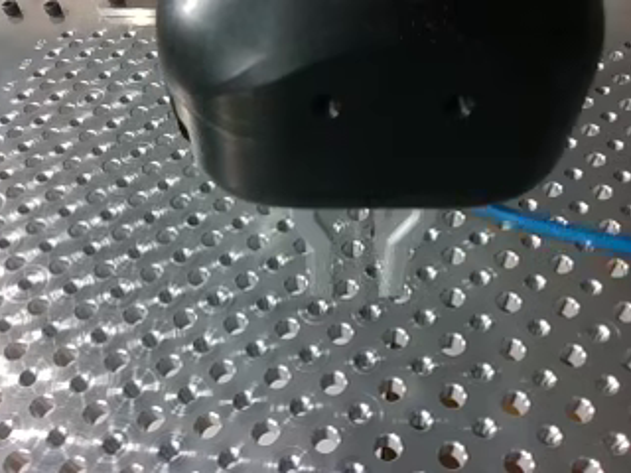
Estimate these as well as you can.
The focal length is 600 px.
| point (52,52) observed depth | 0.357 m |
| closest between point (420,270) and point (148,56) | Point (420,270) |
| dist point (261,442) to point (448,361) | 0.071 m |
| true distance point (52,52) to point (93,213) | 0.143 m |
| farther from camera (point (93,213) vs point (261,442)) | Point (93,213) |
